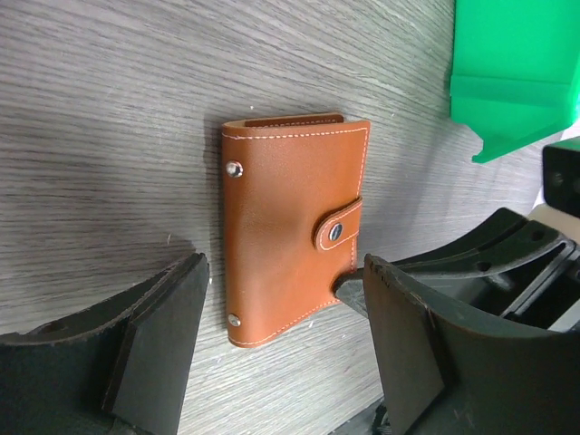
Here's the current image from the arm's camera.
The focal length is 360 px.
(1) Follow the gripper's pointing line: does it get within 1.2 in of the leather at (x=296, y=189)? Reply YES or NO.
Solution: YES
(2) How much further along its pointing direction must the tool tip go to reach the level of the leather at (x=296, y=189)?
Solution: The leather at (x=296, y=189) is 3 cm ahead.
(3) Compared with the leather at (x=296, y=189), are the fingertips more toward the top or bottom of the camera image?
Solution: The fingertips are nearer the bottom of the camera image than the leather at (x=296, y=189).
